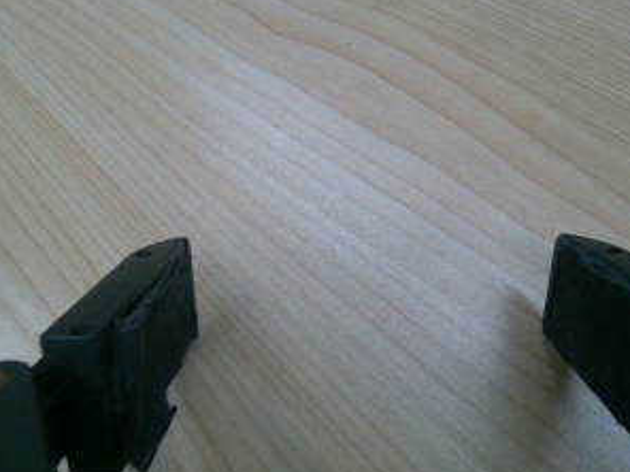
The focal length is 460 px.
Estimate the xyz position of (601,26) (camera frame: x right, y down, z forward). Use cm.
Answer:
(9.5, -6.9, 14.8)

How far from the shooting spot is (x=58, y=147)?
129 millimetres

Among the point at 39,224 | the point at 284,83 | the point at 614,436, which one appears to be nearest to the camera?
the point at 614,436

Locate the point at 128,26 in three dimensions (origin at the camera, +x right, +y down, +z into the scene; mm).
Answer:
(-62, -70, 153)

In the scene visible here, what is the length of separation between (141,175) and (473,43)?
0.109 metres

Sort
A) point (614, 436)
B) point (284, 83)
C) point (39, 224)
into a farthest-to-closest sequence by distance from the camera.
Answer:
point (284, 83)
point (39, 224)
point (614, 436)

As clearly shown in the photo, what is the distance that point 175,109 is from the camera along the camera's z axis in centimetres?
13.5

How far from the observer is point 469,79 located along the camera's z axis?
13.8 centimetres

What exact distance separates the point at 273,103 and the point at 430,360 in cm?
8.4

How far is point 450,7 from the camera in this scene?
0.154 m

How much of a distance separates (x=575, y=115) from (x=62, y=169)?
0.144 m

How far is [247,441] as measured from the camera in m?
0.093

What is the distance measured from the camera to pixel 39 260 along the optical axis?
0.113m

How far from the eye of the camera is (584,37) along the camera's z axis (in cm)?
14.6

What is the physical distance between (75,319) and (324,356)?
0.053 m

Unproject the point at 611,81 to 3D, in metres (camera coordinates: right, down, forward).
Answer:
(0.090, -0.047, 0.136)

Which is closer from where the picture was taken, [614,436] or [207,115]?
[614,436]

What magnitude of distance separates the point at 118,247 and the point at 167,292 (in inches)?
1.80

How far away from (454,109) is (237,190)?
66mm

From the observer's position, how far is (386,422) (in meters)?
0.094

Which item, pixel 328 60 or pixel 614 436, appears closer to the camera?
pixel 614 436

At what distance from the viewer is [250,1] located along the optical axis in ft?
0.518

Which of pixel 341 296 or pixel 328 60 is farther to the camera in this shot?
pixel 328 60
